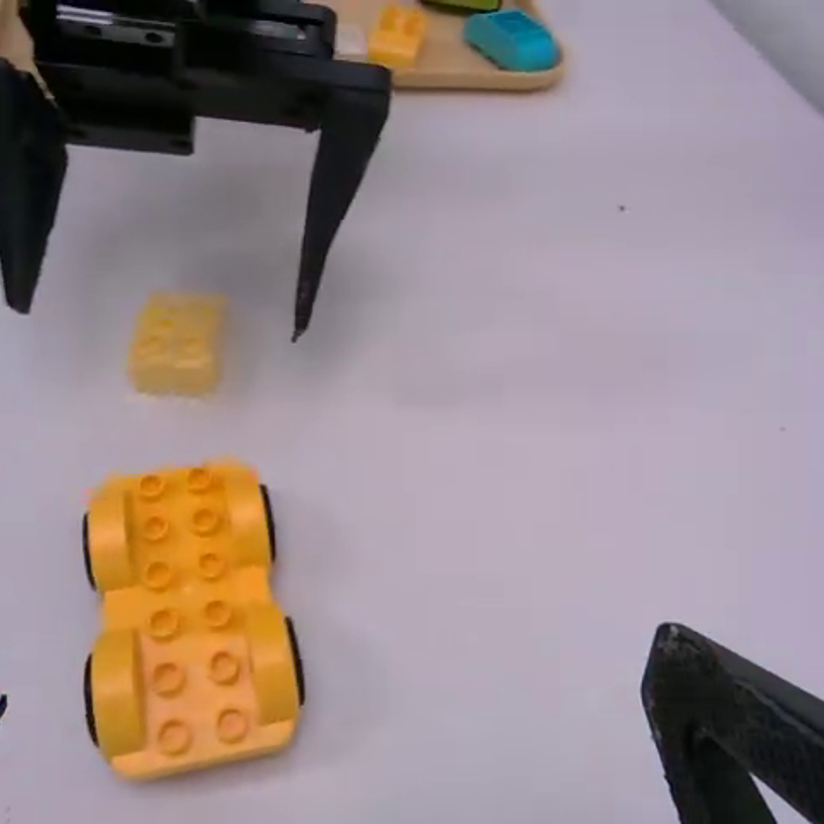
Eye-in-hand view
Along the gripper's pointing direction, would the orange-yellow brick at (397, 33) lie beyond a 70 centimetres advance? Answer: no
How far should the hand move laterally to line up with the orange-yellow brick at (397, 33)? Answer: right by 2 inches
